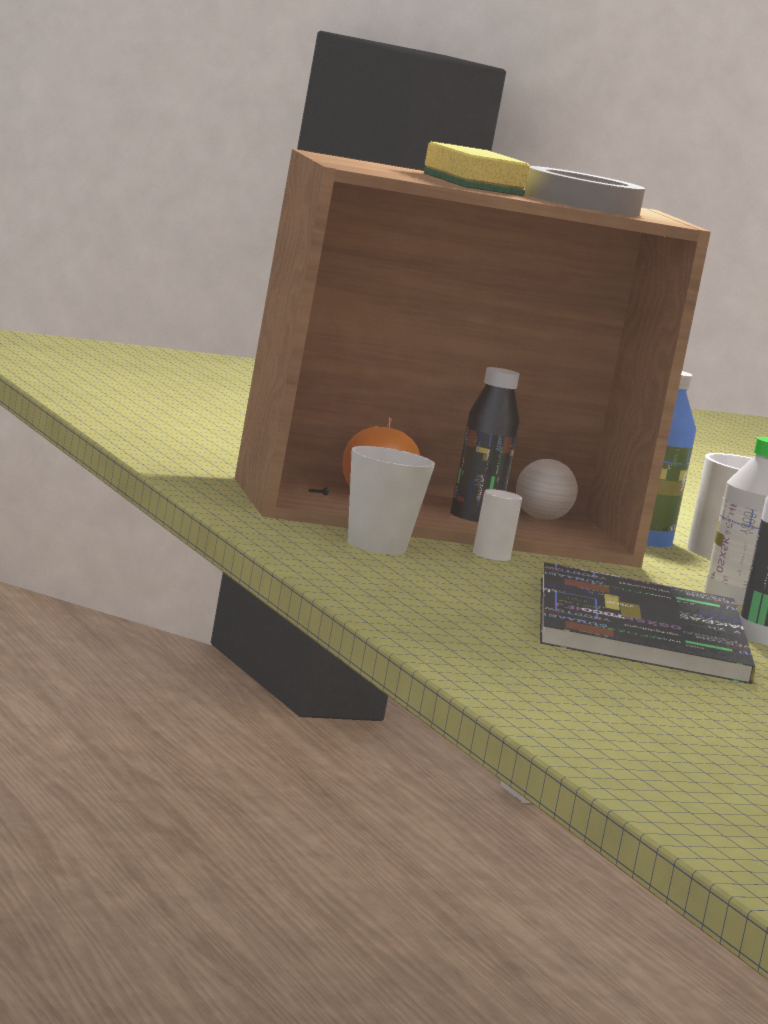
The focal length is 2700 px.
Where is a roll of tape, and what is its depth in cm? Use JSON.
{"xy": [584, 191], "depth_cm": 235.7}
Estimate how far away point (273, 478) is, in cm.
232.9
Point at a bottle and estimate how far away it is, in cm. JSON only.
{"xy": [487, 443], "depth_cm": 242.1}
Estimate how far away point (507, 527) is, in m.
2.329
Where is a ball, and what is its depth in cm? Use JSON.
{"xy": [547, 489], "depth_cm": 247.1}
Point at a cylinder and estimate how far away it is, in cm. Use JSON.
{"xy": [497, 525], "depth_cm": 232.6}
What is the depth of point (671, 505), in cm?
252.6
